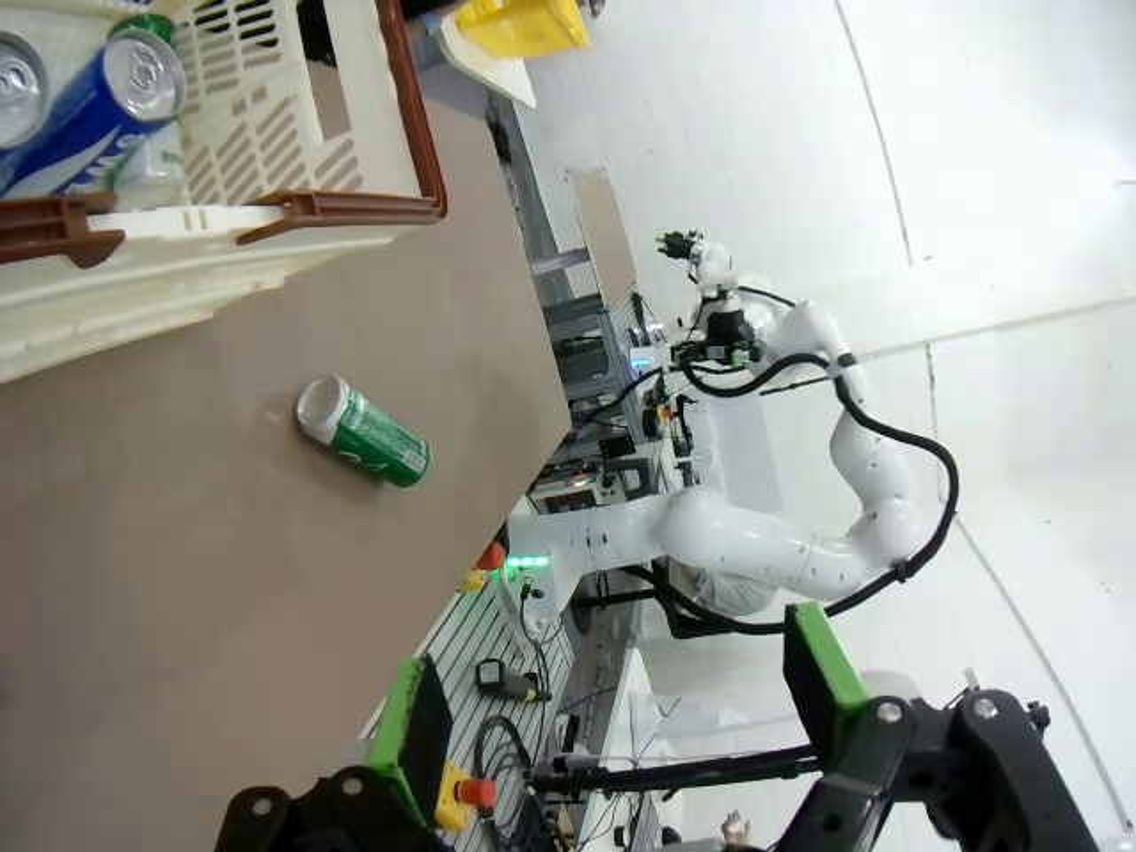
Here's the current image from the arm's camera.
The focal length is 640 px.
If each object's y is its pixel distance from the top edge of the image, which is farther from zero, the blue can at 128,93 or the green can at 338,416?
1) the blue can 2) the green can
Answer: 2
Rebuilding this photo as paper cutout layers, should the blue can at 128,93 be placed in front of the green can at 338,416?
1) no 2) yes
Answer: 2
For someone standing in front of the camera and facing it, is the blue can at 128,93 to their left or right?
1) left 2) right
Answer: 2
Suppose the green can at 338,416 gets bumped leftward in the photo. Does that move it toward the centre?
1) no 2) yes
Answer: 1
